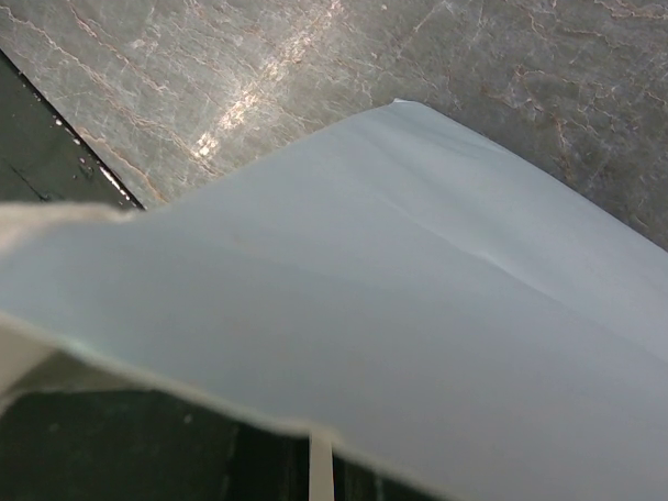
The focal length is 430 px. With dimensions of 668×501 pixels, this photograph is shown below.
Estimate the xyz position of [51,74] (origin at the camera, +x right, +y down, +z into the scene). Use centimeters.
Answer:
(-20.6, -12.8, 30.5)

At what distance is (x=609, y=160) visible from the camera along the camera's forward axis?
0.253 metres

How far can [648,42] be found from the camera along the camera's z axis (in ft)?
0.756

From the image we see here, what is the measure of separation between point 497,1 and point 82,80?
0.279 metres

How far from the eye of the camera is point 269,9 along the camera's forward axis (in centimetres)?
26.2

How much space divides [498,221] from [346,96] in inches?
5.90

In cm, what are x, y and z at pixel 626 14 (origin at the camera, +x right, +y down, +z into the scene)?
(15.6, -12.5, 22.8)

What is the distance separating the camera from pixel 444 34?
0.248 m

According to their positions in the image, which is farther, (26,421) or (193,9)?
(193,9)

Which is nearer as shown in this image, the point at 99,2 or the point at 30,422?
the point at 30,422

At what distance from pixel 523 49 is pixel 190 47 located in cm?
20.6

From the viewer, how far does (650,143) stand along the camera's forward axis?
245 millimetres

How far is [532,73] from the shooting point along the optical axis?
0.246 meters

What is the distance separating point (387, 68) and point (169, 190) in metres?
0.177

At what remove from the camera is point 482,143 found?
261mm

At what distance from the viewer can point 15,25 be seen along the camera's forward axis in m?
0.299

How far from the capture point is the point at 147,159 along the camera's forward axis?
1.024ft

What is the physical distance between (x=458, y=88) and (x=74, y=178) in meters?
0.288

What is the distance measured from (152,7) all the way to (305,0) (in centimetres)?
10.4

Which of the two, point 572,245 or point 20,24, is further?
point 20,24

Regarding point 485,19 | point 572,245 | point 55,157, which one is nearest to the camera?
point 572,245

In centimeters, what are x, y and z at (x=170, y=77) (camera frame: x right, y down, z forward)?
(-11.1, -11.8, 28.9)

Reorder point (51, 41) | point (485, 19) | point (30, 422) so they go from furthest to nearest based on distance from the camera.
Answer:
1. point (51, 41)
2. point (485, 19)
3. point (30, 422)
